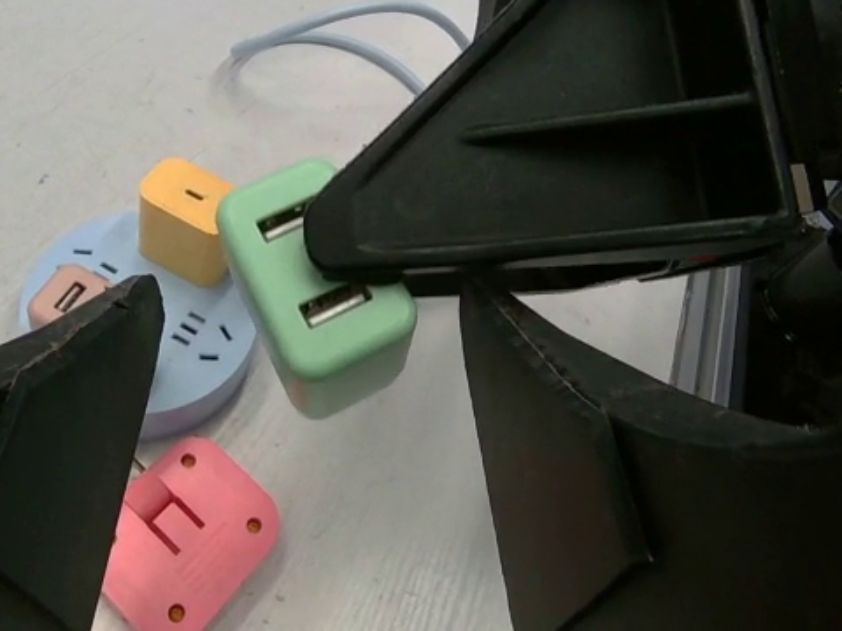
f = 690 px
Operator: Would swinging the camera left bring the round light-blue power strip closer to the middle of the image?
Robot: yes
Operator: Pushing it away from the image centre, which direction does the round light-blue power strip go: right or left?
Robot: left
Operator: Tap the green plug at (316, 281) on its side farthest from the yellow plug at (185, 219). Does it scoot right or left as the camera sees it?
Robot: left
Operator: Numbering them 1 and 2 from the left in this photo, which gets number 1, the yellow plug at (185, 219) or the green plug at (316, 281)?
Robot: the yellow plug
Operator: To crop the round light-blue power strip out of the photo while keeping the yellow plug at (185, 219), which edge should you trim from: top or bottom?
Robot: bottom
Operator: Which half of the picture would contain the pink plug at (186, 526), right or left, after a flip that keeps the top and bottom edges where they are?
Robot: right
